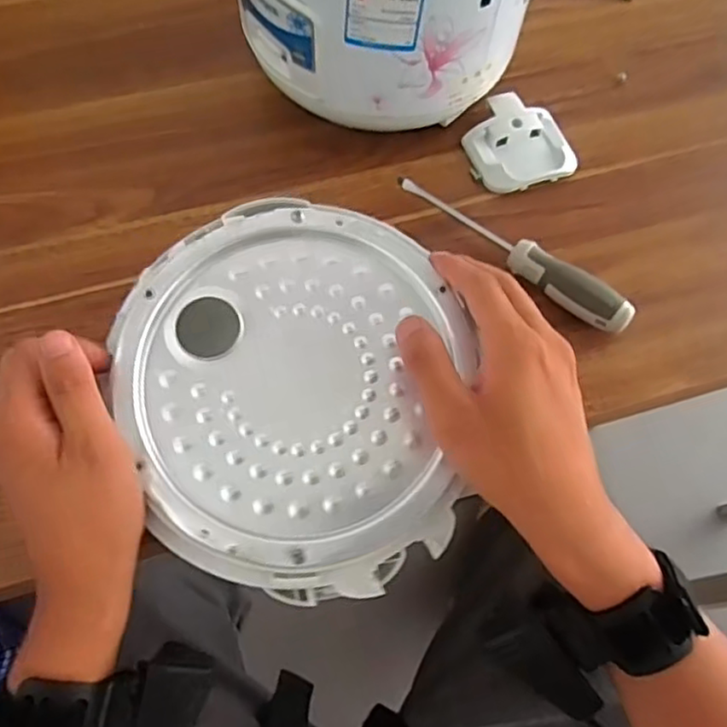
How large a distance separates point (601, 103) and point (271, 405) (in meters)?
0.394

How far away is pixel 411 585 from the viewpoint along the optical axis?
3.882 feet

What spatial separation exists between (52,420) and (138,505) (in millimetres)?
56

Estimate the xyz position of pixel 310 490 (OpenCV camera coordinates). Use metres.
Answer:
(-0.026, 0.063, 0.326)

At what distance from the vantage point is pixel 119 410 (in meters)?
0.326

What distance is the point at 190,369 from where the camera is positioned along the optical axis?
1.108 ft

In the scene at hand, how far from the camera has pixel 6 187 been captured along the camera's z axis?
47.4 centimetres

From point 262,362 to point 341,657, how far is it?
36.89 inches

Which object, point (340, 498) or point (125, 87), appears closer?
point (340, 498)

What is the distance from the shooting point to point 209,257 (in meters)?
0.352

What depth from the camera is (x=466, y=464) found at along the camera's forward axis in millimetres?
295

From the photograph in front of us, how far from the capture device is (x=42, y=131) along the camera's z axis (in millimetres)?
505

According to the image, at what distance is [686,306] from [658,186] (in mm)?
112

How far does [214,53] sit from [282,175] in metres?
0.148

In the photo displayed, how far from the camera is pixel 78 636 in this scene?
0.951ft

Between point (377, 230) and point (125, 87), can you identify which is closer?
point (377, 230)

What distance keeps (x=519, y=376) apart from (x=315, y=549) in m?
0.126

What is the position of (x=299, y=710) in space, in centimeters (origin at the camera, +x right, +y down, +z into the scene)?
(-5.3, 28.7, 54.4)

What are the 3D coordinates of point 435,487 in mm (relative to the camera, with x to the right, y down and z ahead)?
(36, 62, 326)

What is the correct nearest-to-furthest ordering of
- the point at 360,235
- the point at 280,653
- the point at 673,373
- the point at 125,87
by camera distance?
1. the point at 360,235
2. the point at 673,373
3. the point at 125,87
4. the point at 280,653

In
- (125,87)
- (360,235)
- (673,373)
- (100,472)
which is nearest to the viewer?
(100,472)

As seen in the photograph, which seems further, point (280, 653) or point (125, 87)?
point (280, 653)

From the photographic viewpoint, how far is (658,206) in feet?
1.608
